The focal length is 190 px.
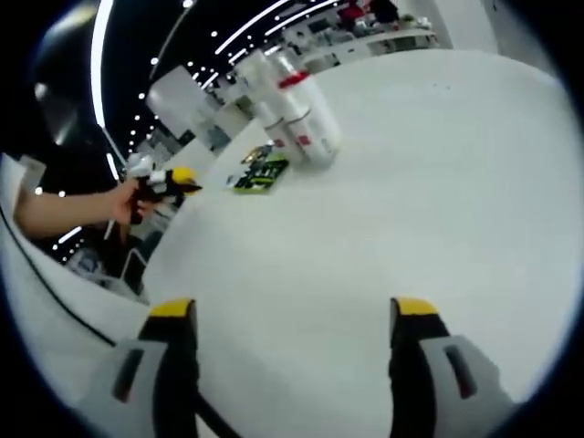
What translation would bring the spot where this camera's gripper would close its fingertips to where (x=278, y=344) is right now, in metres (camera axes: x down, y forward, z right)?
(0.059, 0.015, -0.024)

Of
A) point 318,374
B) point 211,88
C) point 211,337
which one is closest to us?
point 318,374

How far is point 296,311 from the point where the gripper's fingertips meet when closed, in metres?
0.04

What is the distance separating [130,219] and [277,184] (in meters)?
0.34

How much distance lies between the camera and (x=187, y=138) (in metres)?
3.76

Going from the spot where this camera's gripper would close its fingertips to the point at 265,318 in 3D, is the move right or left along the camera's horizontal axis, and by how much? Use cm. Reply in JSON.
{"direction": "left", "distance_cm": 3.8}

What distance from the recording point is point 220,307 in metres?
0.20

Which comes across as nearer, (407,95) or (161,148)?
(407,95)

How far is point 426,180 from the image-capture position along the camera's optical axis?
0.16 metres

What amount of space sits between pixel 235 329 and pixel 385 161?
258 millimetres

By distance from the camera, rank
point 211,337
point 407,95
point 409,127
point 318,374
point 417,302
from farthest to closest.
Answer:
1. point 407,95
2. point 409,127
3. point 211,337
4. point 318,374
5. point 417,302

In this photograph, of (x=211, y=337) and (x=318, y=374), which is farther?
(x=211, y=337)

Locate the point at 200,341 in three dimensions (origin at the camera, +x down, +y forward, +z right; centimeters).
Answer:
(16.0, 18.4, -11.9)

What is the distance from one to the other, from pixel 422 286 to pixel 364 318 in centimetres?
5.1

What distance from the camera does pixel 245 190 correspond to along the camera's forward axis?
33.4 cm

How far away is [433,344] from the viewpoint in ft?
0.16

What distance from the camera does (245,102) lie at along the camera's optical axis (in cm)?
308.4

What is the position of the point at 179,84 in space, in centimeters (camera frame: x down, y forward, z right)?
(-306.3, 303.7, -264.0)

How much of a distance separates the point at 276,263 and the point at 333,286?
73 mm

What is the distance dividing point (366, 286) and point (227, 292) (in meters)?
0.16

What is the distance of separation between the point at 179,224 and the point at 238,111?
3.50 metres

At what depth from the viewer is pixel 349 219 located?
7.36 inches

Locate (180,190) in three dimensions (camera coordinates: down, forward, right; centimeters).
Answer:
(-5.5, 34.7, -23.6)

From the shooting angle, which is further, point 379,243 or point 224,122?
point 224,122

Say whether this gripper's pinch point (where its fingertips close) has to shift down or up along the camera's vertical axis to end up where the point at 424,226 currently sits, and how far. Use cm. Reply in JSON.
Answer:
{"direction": "up", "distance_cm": 4.6}

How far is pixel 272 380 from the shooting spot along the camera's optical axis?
0.12 metres

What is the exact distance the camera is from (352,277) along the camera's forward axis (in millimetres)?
149
